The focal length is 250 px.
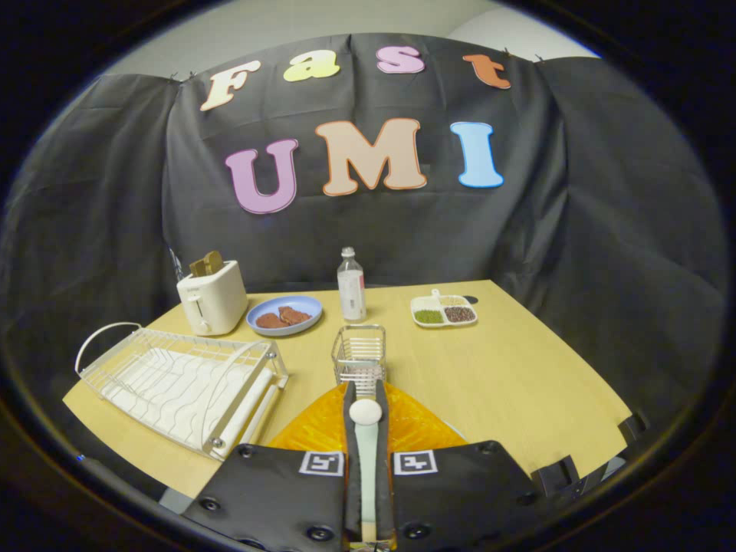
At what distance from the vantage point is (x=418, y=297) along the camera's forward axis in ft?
2.254

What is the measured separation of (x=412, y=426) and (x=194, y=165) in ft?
4.006

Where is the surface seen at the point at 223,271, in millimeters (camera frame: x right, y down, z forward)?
(-386, -19, 594)

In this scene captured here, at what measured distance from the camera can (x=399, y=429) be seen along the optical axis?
0.085m

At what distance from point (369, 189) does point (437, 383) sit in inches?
27.52

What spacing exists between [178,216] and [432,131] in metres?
1.106

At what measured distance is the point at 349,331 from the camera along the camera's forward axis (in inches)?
21.79

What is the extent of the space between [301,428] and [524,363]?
18.05 inches

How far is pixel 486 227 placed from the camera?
788 millimetres

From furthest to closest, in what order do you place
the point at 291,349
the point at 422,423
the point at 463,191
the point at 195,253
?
1. the point at 195,253
2. the point at 463,191
3. the point at 291,349
4. the point at 422,423

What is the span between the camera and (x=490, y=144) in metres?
0.709

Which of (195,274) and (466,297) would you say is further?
(466,297)

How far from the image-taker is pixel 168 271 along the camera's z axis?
3.007 ft

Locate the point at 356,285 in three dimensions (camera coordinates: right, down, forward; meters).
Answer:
(-0.026, 0.025, 0.574)

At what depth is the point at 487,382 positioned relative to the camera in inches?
14.16

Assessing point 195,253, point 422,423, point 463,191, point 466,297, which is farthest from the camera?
point 195,253

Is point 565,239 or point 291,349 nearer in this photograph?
point 291,349

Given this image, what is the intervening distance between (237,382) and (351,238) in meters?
0.640

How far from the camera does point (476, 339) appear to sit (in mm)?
487

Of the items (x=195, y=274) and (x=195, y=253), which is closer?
(x=195, y=274)

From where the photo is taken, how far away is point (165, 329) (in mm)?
604

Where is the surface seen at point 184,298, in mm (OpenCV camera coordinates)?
(-463, 60, 508)

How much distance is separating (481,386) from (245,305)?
2.205ft
